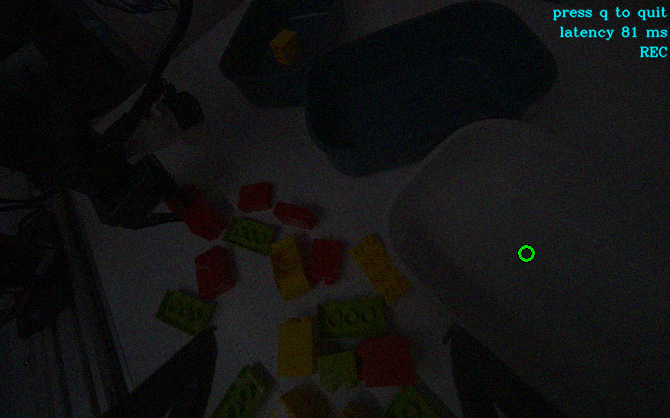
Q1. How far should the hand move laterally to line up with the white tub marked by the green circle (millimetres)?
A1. Right: 179 mm.

